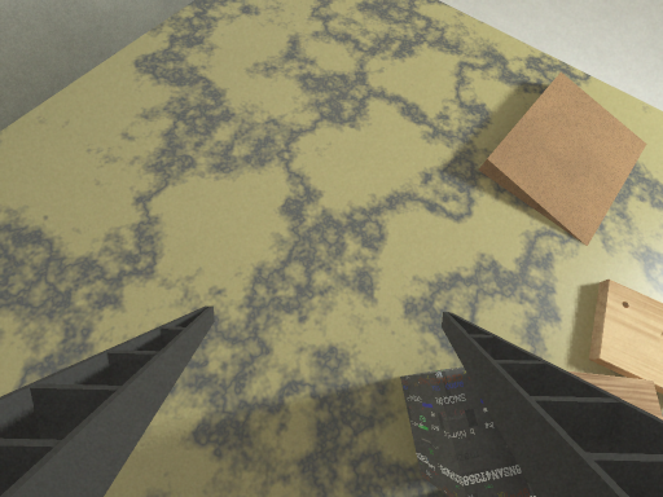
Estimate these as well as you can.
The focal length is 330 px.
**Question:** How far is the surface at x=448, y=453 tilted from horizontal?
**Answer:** approximately 90°

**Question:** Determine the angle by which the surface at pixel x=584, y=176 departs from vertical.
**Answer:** approximately 82°

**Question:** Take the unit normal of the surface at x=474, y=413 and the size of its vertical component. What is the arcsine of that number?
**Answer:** approximately 90°

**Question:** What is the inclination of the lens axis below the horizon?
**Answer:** approximately 67°

